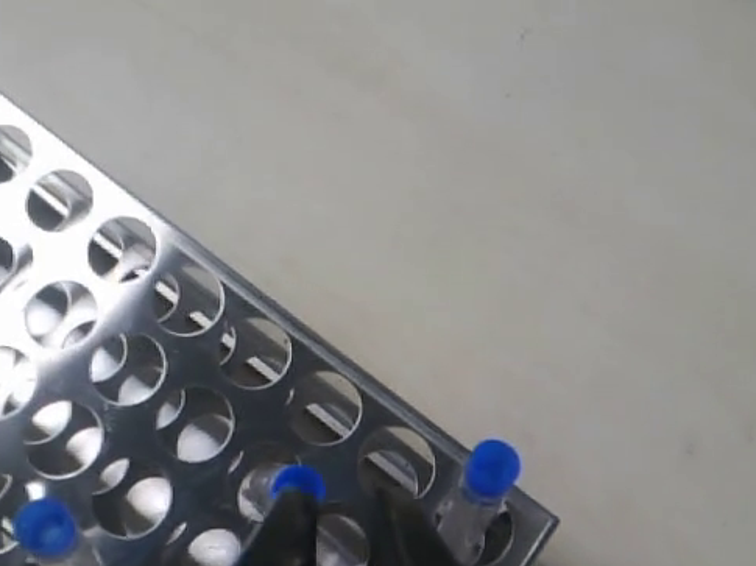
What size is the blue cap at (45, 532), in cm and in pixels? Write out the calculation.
Real size ≈ 1.3 cm
Edge pixels: (45, 498), (45, 557)
Size in pixels = 557 - 498 = 59 px
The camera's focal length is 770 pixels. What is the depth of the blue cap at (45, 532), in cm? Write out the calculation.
Depth = focal length · real size / size in pixels = 770 · 1.3 / 59 = 17.0 cm
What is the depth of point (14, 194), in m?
0.239
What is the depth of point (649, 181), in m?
0.348
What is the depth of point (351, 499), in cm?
21.0
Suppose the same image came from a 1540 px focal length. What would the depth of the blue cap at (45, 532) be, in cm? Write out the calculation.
Depth = focal length · real size / size in pixels = 1540 · 1.3 / 59 = 33.9 cm
